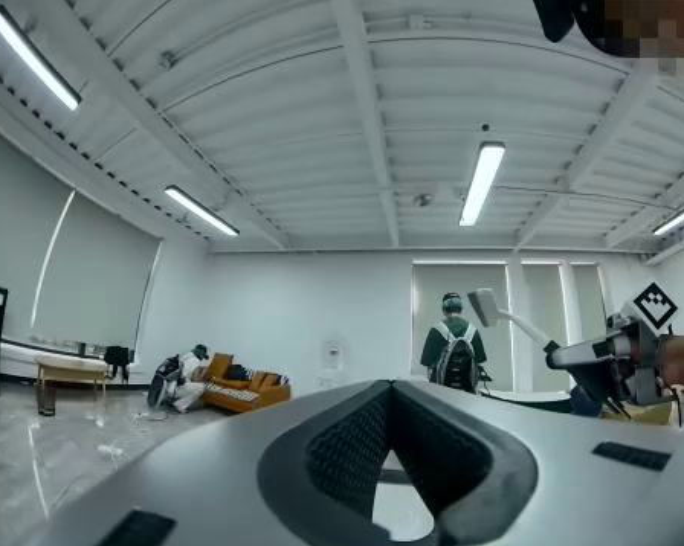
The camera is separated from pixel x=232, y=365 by 154.0 inches.
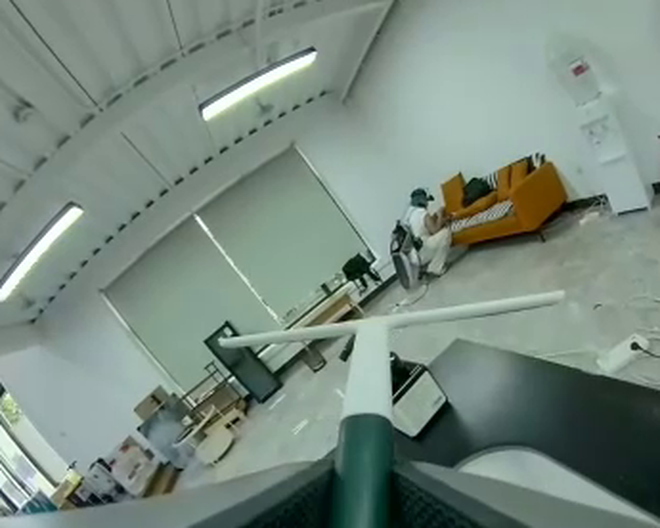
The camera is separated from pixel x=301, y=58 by 100.4 inches.
